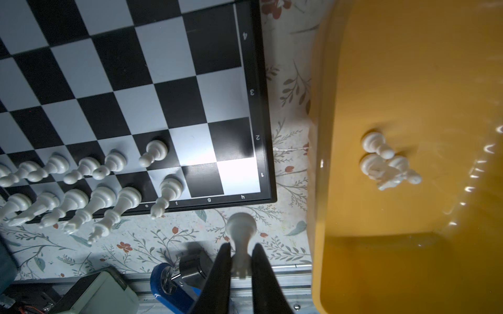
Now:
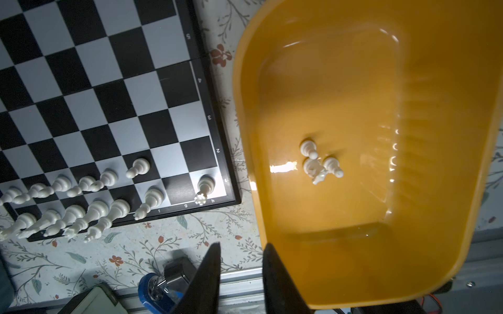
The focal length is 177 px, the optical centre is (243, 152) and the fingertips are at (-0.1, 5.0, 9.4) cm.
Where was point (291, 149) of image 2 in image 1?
[350, 142]
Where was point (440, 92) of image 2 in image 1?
out of view
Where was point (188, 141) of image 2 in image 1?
[219, 123]
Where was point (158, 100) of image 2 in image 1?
[183, 63]
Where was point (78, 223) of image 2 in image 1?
[79, 215]
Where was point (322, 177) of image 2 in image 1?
[396, 183]
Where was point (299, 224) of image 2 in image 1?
[343, 227]
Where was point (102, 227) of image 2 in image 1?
[109, 223]
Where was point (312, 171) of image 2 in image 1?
[378, 173]
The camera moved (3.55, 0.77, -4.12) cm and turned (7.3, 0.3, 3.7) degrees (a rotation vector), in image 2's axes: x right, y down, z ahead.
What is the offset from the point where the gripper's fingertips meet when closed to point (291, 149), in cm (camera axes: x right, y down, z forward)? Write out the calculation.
Match in image 1: (350, 142)
Lens distortion: small
With the camera's turn undone = (350, 142) rotated by (-7.3, -0.3, -3.7) degrees = (348, 158)
Shift in x = 348 - 291 = 57 px
Pixels from centre = 348 - 243 = 105 px
Depth = (focal length * move right - pixels from centre * move ahead) / shift = (177 * 3.55 - 105 * (-4.12)) / 57 = (628.35 - (-432.6)) / 57 = 1060.95 / 57 = 18.6 cm
Right of the camera = (x - centre x) * depth / focal length = (291 - 243) * 18.6 / 177 = 5.0 cm
Down from the camera = (y - centre y) * depth / focal length = (149 - 152) * 18.6 / 177 = -0.3 cm
From the fingertips = (right, down, depth) - fingertips = (5.0, -0.3, 18.6) - (-0.1, 5.0, 9.4) = (5.1, -5.3, 9.2) cm
Between the fingers? no
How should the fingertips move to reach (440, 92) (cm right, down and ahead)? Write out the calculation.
Match in image 1: out of view, so can't triangulate
Depth by eye ~ 13.8 cm
Right of the camera ~ 15.5 cm
Down from the camera ~ -4.4 cm
From the fingertips = (right, down, depth) - fingertips = (15.5, -4.4, 13.8) - (-0.1, 5.0, 9.4) = (15.6, -9.4, 4.4) cm
Between the fingers? no
